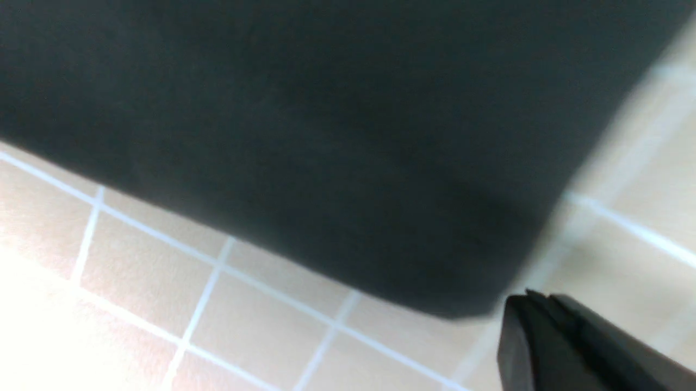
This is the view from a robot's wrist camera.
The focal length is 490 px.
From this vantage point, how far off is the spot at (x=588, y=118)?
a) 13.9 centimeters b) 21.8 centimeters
a
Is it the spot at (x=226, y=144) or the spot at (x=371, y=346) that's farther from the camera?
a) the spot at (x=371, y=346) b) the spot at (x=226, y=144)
a
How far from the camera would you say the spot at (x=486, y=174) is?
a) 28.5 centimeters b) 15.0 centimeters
b
